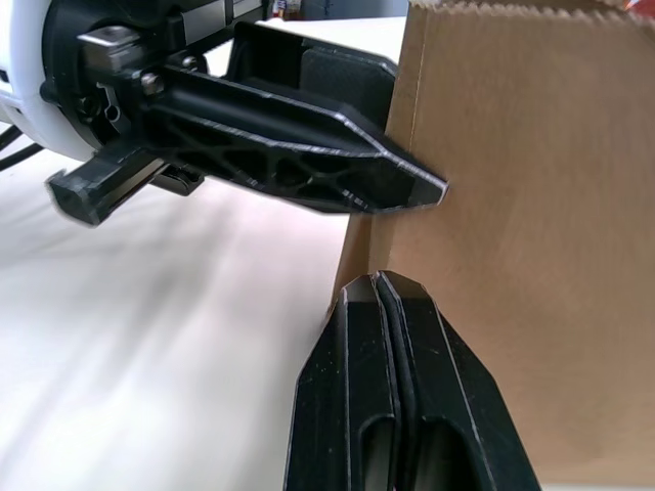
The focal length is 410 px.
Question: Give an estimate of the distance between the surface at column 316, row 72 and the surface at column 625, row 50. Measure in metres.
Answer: Somewhere around 0.076 metres.

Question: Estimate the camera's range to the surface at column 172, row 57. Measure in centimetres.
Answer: Somewhere near 11.2 centimetres.

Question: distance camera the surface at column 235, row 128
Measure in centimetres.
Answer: Looks like 10.3 centimetres.

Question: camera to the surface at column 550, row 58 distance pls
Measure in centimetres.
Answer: Looks like 7.8 centimetres.

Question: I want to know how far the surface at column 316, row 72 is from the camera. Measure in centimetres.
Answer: It's roughly 12.2 centimetres from the lens.

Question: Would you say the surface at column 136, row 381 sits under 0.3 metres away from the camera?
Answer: Yep.

